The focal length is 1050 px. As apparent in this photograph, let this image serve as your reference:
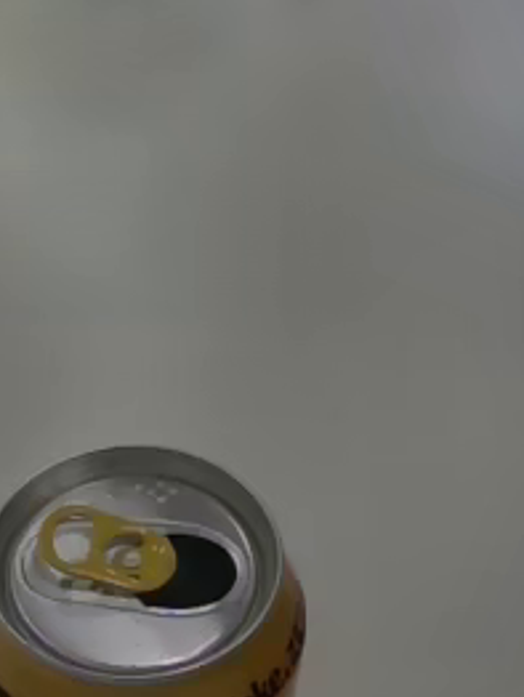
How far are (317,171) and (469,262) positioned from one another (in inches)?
3.76

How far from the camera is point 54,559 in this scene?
18.2 cm

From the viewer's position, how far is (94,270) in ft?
1.51

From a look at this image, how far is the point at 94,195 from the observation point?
508mm

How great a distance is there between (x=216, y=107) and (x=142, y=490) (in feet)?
1.34

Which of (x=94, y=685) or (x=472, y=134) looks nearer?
(x=94, y=685)

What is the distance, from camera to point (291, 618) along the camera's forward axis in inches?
7.36

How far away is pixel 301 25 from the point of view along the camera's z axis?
0.66 meters

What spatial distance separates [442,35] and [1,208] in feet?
0.98

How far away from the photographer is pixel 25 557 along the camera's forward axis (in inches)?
7.32

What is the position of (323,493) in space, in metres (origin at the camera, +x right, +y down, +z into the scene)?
(0.021, 0.051, 0.368)

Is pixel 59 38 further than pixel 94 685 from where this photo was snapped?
Yes

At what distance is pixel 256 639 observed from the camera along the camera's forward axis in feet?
0.58

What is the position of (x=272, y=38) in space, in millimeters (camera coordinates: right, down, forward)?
(4, -178, 645)

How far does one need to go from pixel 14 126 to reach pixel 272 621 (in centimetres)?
42.7

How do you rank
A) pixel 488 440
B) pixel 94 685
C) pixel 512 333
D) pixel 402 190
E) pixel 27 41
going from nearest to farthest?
pixel 94 685
pixel 488 440
pixel 512 333
pixel 402 190
pixel 27 41

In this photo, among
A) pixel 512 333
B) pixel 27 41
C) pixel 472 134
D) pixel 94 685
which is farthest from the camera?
pixel 27 41

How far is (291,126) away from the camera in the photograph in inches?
22.27

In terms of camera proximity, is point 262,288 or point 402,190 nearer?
point 262,288

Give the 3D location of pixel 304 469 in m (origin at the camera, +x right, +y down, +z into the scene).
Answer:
(0.015, 0.044, 0.376)

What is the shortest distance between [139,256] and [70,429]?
4.43 inches

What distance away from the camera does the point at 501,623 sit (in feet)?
1.08

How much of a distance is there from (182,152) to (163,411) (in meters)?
0.19
